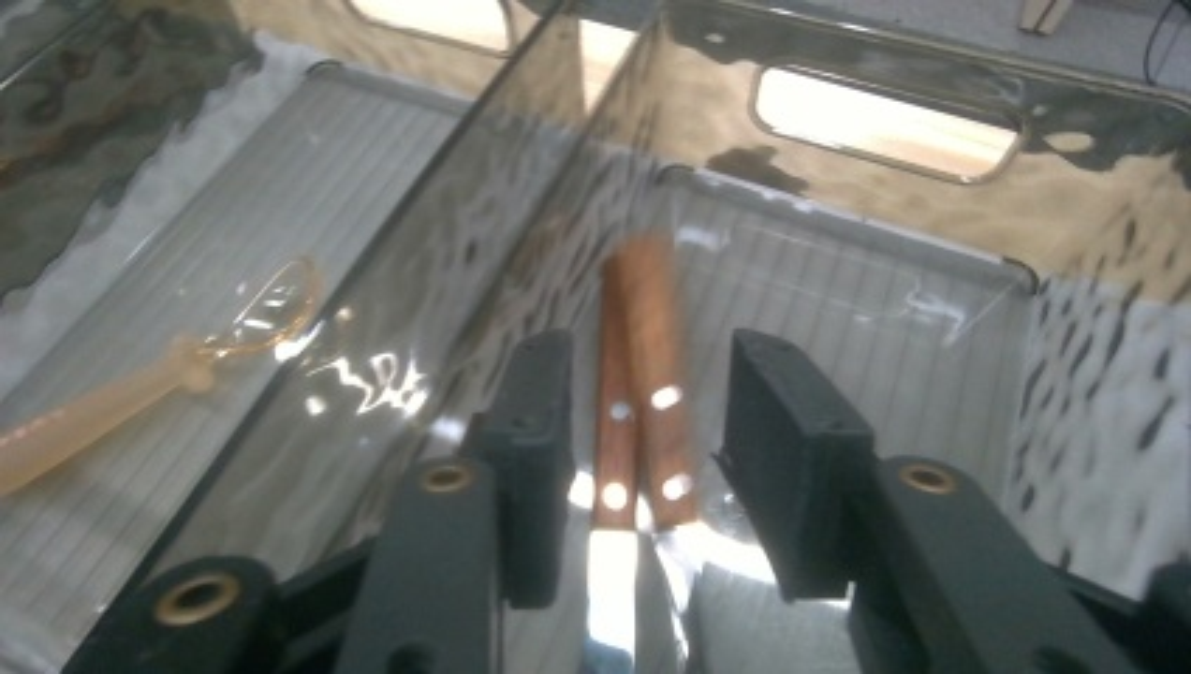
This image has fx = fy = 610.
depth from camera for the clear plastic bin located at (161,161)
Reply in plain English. The camera is 248 mm from the clear plastic bin located at (161,161).
